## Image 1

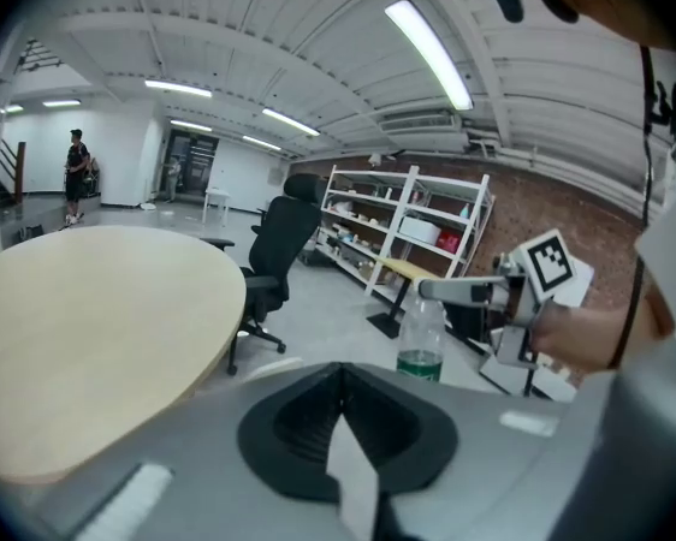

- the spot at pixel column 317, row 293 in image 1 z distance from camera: 210 centimeters
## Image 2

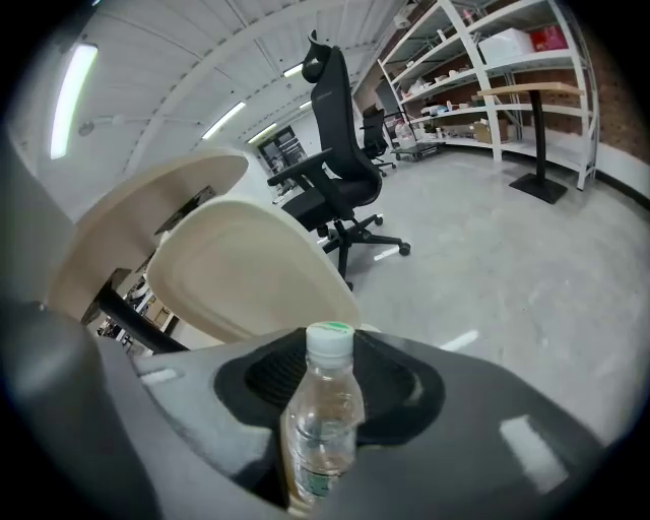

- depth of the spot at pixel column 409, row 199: 112 centimeters
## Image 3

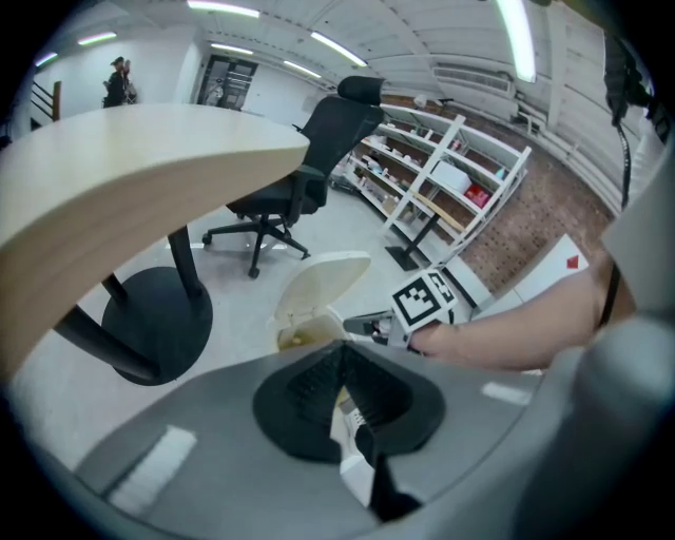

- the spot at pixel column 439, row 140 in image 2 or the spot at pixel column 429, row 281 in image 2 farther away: the spot at pixel column 439, row 140 in image 2
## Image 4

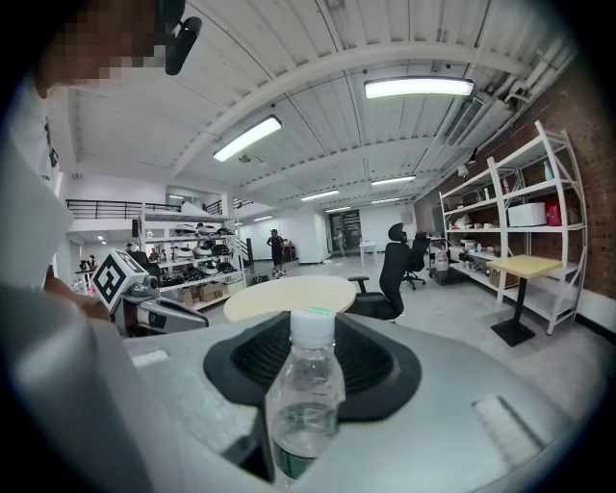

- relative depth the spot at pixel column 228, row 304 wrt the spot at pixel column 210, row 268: -156 centimeters
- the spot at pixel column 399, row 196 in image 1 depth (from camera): 282 centimeters
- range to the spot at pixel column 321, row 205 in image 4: 532 centimeters
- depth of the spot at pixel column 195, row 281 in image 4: 196 centimeters
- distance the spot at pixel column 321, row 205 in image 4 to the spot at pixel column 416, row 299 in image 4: 434 centimeters
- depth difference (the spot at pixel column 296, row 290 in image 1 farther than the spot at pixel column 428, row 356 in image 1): 182 centimeters
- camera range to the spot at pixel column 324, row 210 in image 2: 54 centimeters
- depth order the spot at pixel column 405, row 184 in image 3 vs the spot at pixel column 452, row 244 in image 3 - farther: the spot at pixel column 405, row 184 in image 3
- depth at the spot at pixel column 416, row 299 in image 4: 182 centimeters
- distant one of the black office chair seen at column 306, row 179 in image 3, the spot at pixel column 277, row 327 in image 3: the black office chair seen at column 306, row 179 in image 3
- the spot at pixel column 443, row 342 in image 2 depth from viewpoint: 38 centimeters
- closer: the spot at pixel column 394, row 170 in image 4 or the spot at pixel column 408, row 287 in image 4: the spot at pixel column 408, row 287 in image 4
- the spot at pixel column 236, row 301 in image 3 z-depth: 65 centimeters
